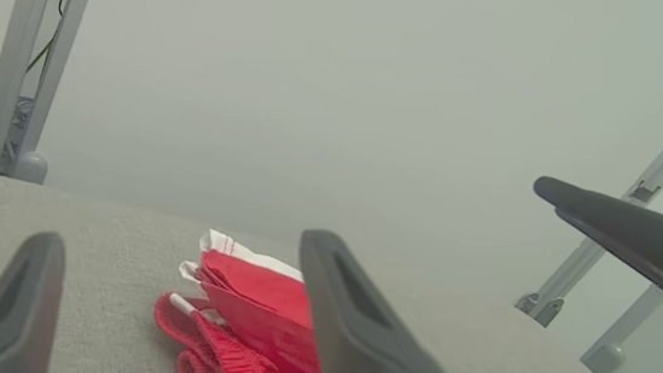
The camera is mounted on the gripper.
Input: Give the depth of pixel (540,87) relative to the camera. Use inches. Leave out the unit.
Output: 37.7
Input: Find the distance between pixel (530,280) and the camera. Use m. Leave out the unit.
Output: 1.211
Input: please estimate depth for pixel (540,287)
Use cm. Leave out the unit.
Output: 123.5
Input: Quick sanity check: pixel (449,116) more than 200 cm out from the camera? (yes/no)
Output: no
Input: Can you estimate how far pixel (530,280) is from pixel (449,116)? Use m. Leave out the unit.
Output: 0.443
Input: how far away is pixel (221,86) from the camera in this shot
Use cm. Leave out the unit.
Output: 73.7
